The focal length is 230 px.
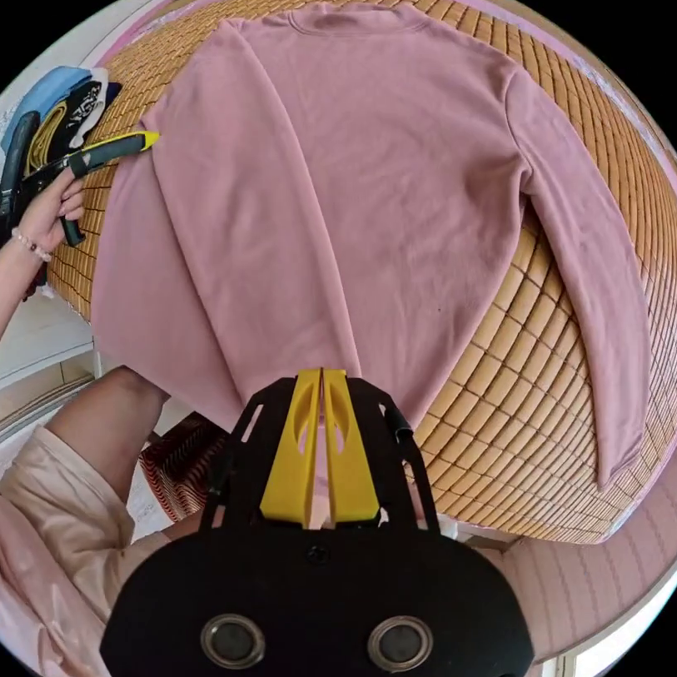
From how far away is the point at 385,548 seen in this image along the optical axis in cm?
4.0

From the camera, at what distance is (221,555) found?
0.112 ft

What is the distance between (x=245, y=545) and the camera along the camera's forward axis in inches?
1.47

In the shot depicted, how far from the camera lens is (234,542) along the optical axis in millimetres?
38

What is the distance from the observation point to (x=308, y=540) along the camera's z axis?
1.61 inches

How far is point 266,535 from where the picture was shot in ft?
0.134

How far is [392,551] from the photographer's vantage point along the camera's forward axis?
3.9cm
